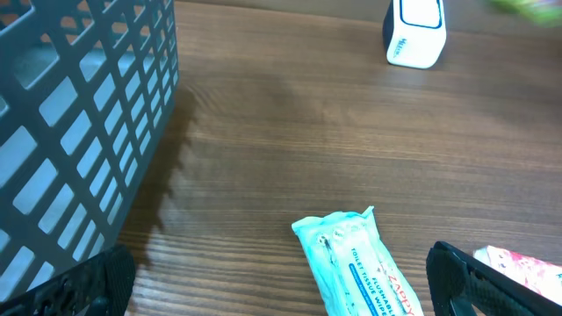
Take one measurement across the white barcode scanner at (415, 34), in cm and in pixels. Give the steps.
Real size ≈ 10.1 cm
Opposite edges: (383, 34), (445, 34)
Size in pixels = 445 - 383 = 62 px
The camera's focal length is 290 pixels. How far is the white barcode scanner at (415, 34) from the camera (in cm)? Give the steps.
Depth = focal length · real size / size in pixels = 290 · 10.1 / 62 = 47.2 cm
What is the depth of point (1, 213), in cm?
11.7
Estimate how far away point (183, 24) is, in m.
0.517
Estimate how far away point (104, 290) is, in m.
0.079
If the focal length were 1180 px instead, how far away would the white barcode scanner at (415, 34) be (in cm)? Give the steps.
Depth = focal length · real size / size in pixels = 1180 · 10.1 / 62 = 192.2 cm
